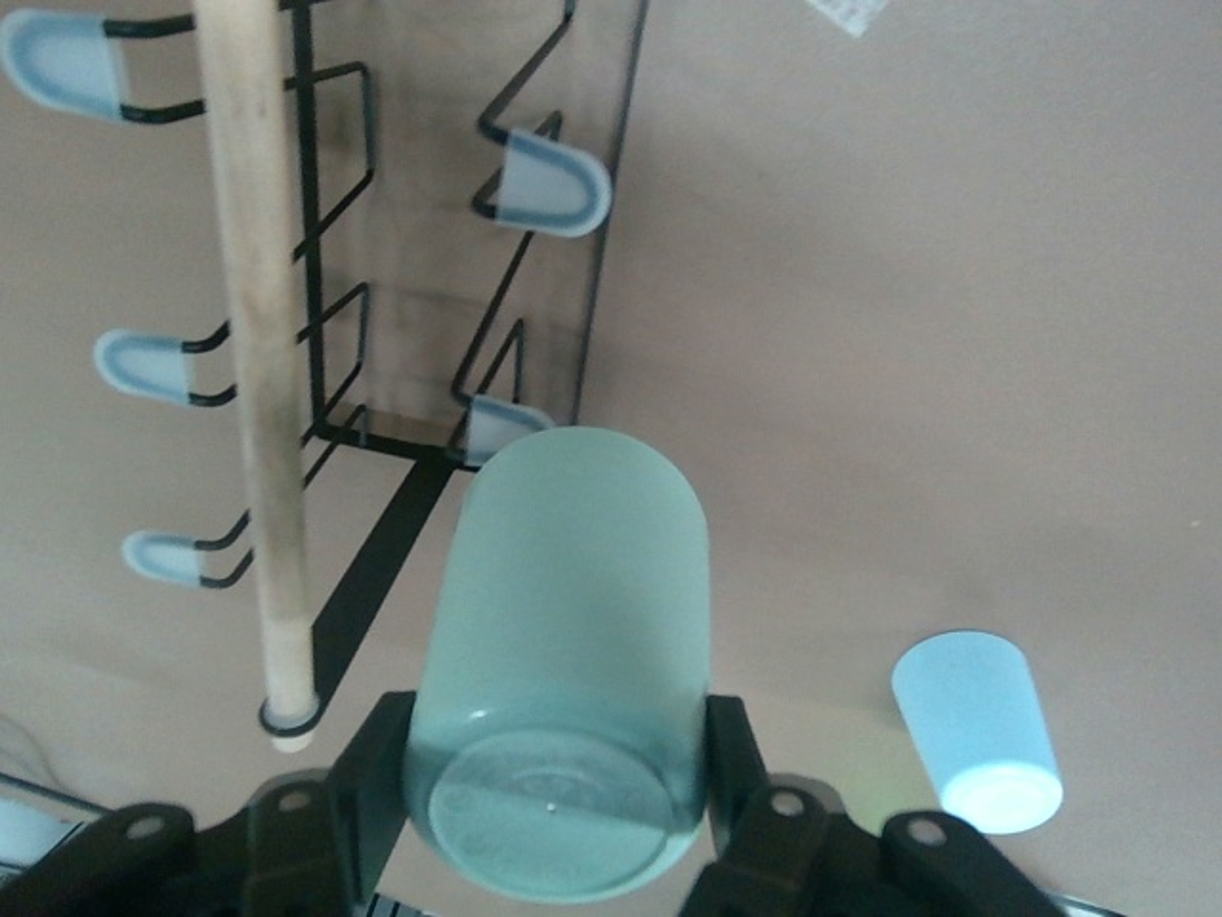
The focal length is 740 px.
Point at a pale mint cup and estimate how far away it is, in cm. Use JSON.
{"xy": [571, 610], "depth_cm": 13.5}
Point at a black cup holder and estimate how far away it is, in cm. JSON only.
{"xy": [392, 556], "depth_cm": 30.6}
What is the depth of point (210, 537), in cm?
43.3
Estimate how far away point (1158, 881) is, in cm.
51.4
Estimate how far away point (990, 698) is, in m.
0.378
